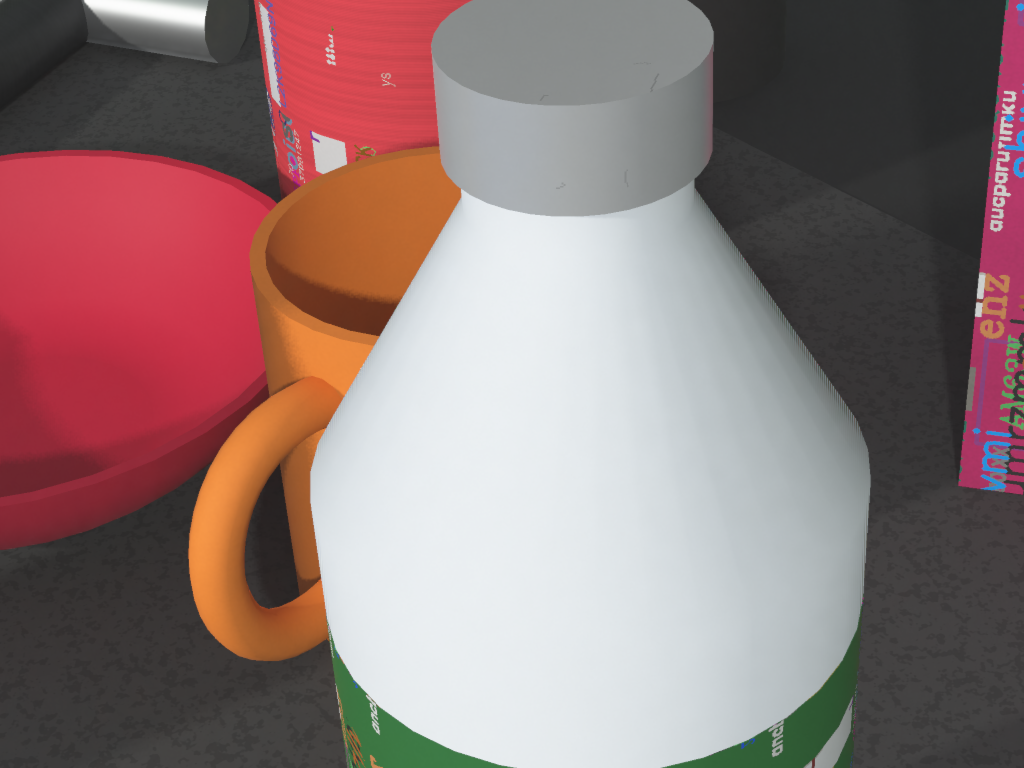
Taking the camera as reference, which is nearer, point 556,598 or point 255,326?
point 556,598

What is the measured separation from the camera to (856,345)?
49.2 centimetres

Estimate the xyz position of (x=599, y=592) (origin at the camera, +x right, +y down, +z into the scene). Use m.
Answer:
(0.010, 0.023, 0.221)

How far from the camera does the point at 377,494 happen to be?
0.762 feet

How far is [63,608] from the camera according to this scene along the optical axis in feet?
1.41

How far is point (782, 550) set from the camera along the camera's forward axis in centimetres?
22.7

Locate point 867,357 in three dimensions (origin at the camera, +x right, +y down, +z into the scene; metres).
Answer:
(0.085, -0.006, 0.488)

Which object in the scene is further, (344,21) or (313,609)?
(344,21)

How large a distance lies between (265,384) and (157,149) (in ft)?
0.60

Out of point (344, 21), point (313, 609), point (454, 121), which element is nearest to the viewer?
point (454, 121)

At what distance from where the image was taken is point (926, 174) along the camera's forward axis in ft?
1.83

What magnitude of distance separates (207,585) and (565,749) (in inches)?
5.62

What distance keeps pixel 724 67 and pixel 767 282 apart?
9.8 centimetres

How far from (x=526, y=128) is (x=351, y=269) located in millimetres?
218

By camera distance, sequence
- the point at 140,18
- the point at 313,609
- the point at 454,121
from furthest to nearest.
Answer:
the point at 140,18 > the point at 313,609 > the point at 454,121

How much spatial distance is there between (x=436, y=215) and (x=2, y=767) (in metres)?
0.14

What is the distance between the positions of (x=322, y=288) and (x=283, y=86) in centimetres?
9.1

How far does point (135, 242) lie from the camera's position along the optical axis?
0.51 m

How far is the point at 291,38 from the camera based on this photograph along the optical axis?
0.48 metres

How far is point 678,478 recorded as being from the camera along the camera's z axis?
22.1 centimetres

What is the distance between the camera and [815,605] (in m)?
0.23

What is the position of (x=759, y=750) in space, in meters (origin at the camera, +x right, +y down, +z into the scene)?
(0.029, 0.043, 0.238)

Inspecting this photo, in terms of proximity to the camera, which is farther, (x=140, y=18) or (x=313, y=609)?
(x=140, y=18)
